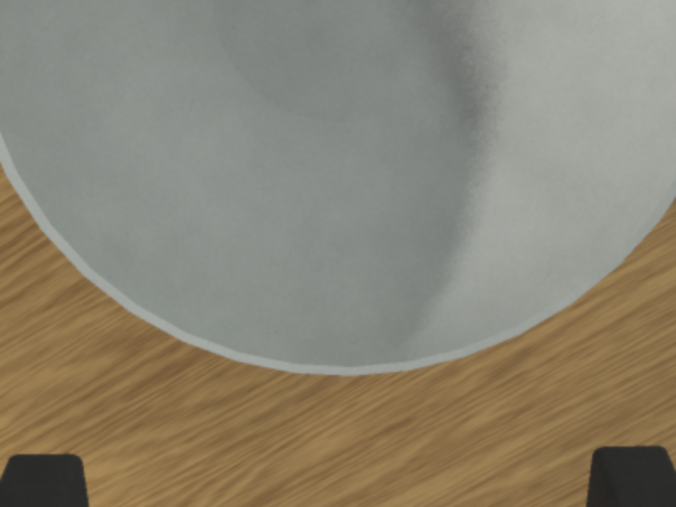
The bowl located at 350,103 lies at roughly 33 cm from the camera.
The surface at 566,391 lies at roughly 39 cm from the camera.
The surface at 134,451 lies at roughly 39 cm from the camera.
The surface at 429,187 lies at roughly 34 cm from the camera.
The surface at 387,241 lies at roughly 33 cm from the camera.
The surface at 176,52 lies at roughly 32 cm from the camera.
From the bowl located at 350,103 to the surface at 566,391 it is 14 cm.
